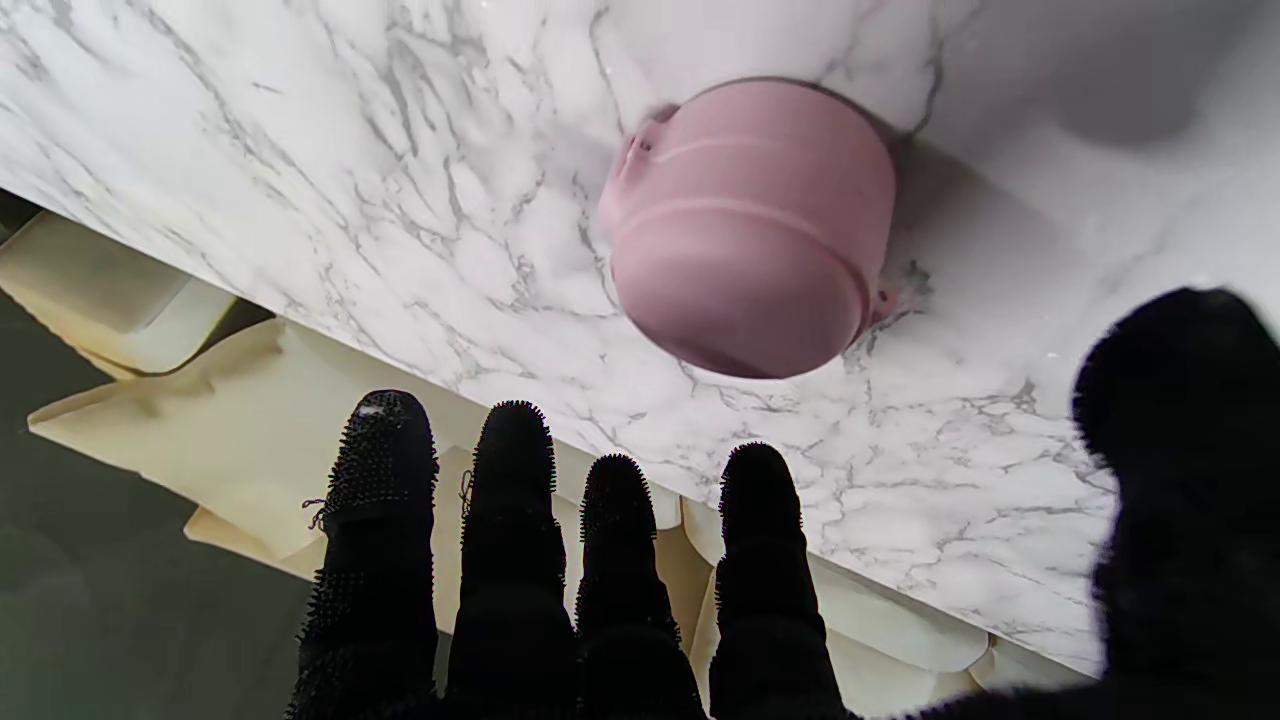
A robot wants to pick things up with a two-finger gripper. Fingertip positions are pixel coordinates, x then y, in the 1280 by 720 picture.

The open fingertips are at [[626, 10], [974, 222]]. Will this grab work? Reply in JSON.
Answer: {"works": false, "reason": "slips"}

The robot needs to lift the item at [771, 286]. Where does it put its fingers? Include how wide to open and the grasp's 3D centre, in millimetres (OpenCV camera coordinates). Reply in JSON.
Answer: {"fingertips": [[575, 166], [927, 264]], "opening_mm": 90, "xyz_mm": [29, -38, 136]}

